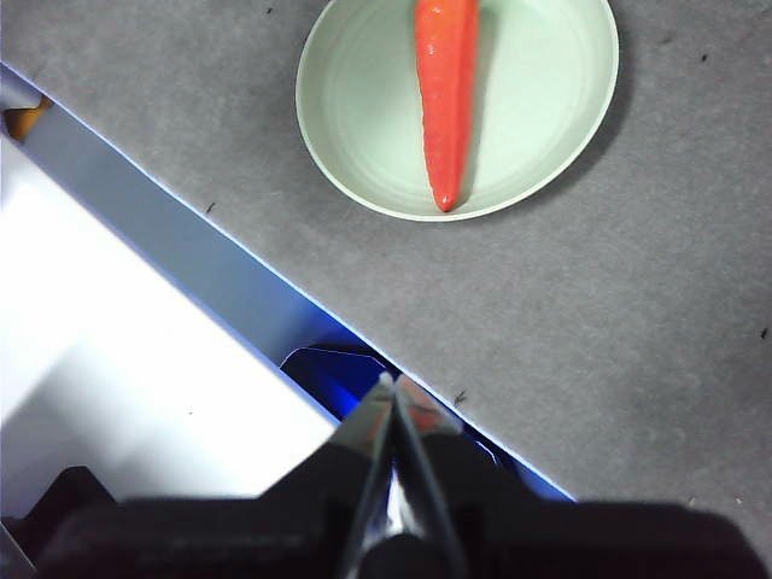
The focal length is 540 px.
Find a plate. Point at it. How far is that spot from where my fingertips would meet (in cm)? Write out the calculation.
Where the fingertips would meet: pixel (395, 392), depth ≈ 13.4 cm
Plate: pixel (532, 134), depth ≈ 33.6 cm
Forward = object depth - fingertip depth = 33.6 - 13.4 = 20.2 cm
Right of the fingertips ≈ 8.4 cm
Down from the fingertips ≈ -12.0 cm
Straight-line distance = √(forward² + right² + down²) = √(20.2² + 8.4² + (-12.0)²) = 25.0 cm
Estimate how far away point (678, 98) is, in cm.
32.2
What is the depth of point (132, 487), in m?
0.356
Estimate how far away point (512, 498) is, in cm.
7.2
